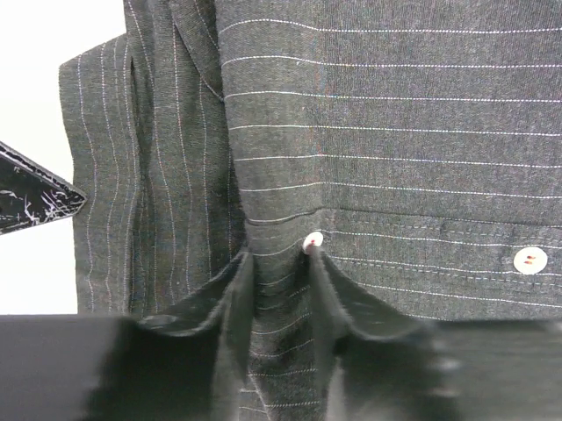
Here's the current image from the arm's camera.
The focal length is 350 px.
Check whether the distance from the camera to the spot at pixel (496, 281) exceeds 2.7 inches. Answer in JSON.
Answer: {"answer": true}
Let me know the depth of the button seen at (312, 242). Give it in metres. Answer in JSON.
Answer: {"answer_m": 0.154}
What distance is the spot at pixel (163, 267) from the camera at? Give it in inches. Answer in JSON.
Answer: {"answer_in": 7.3}
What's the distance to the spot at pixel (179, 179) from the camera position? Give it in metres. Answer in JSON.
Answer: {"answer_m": 0.169}
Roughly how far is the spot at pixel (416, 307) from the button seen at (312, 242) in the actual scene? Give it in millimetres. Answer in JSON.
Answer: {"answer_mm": 56}
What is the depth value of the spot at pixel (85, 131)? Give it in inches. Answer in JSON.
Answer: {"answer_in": 6.7}
